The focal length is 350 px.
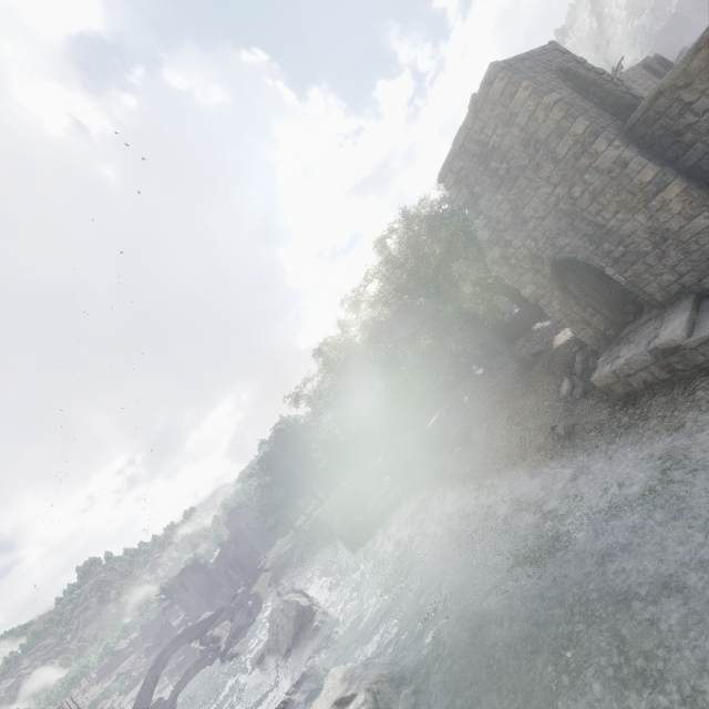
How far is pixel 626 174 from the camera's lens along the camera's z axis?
433 inches

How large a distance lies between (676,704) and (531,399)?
13155 mm

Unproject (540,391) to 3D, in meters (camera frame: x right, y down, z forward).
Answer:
(9.54, 1.91, 18.23)

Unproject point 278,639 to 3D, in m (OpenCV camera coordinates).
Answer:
(-4.90, 18.42, 22.89)

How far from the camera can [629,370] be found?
39.8 feet

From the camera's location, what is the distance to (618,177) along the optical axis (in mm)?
11156

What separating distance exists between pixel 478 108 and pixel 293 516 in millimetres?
76065

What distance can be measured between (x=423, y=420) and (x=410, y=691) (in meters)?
28.9

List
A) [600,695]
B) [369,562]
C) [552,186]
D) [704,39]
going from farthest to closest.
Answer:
[369,562] → [552,186] → [704,39] → [600,695]

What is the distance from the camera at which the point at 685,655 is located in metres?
6.91

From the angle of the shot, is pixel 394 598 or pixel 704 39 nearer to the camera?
pixel 704 39

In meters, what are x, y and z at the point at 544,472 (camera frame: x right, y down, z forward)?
(7.69, 4.78, 14.35)

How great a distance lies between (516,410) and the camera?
755 inches

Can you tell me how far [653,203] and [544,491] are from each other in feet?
34.4

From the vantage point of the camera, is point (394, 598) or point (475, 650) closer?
point (475, 650)

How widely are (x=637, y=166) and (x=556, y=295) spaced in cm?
502

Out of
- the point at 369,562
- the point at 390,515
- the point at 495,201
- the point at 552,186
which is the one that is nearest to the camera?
the point at 552,186

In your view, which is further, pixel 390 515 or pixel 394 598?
pixel 390 515

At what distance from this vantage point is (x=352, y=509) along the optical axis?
30875mm

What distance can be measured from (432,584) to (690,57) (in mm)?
20636

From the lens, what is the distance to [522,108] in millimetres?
11672

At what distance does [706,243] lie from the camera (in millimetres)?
10742

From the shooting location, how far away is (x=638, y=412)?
11938 millimetres
